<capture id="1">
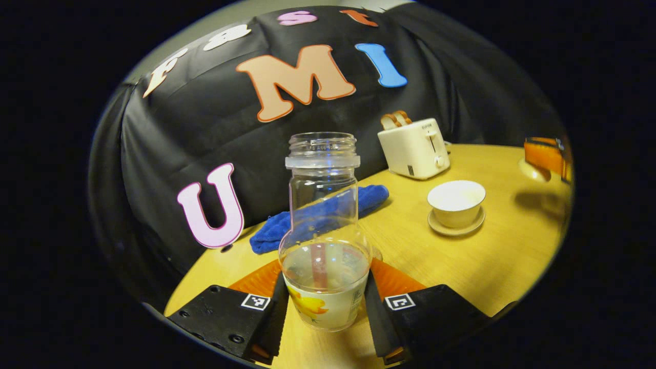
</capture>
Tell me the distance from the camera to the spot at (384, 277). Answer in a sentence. The spot at (384, 277) lies at roughly 97 millimetres from the camera.
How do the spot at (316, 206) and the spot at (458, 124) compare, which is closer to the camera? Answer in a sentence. For the spot at (316, 206) versus the spot at (458, 124), closer to the camera is the spot at (316, 206).
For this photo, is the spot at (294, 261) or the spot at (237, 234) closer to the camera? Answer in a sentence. Weighing the spot at (294, 261) against the spot at (237, 234) for camera distance, the nearer is the spot at (294, 261).
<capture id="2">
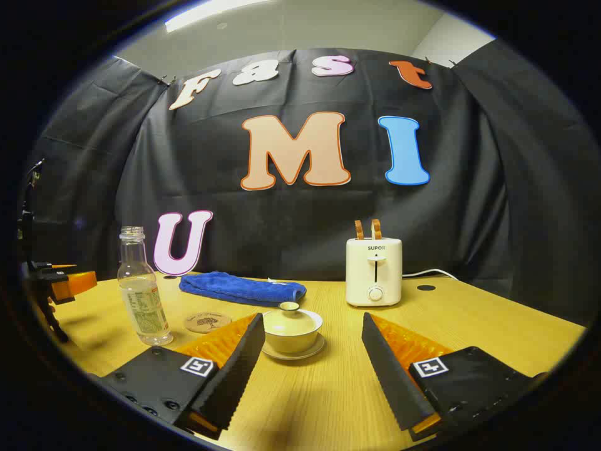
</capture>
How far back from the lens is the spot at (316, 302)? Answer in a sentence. The range from the camera to the spot at (316, 302) is 492 millimetres.
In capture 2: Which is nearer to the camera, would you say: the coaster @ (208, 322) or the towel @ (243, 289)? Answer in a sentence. Of the coaster @ (208, 322) and the towel @ (243, 289), the shallower in depth is the coaster.
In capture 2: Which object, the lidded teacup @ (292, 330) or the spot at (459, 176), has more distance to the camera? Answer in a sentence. Between the spot at (459, 176) and the lidded teacup @ (292, 330), the one that lies farther from the camera is the spot at (459, 176).
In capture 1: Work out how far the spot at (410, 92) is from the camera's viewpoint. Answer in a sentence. The z-distance from the camera to the spot at (410, 92) is 581 millimetres.
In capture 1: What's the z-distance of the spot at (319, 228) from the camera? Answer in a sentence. In camera coordinates, the spot at (319, 228) has a depth of 93 millimetres.
